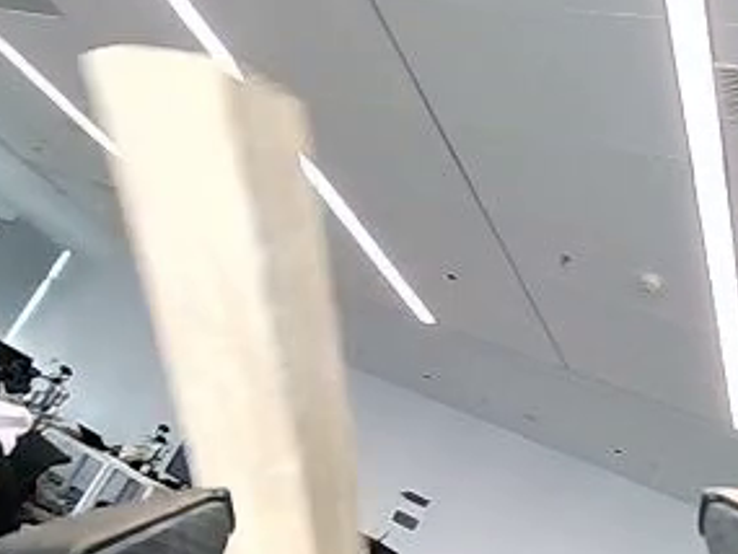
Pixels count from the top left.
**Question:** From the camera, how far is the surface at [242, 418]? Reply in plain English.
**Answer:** It's about 13.5 cm away.

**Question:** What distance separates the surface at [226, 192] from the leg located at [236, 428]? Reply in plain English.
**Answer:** Close to 3.9 cm.

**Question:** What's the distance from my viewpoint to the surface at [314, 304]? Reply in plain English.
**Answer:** Around 14.0 cm.

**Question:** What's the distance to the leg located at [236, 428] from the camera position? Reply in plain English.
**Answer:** Around 13.6 cm.

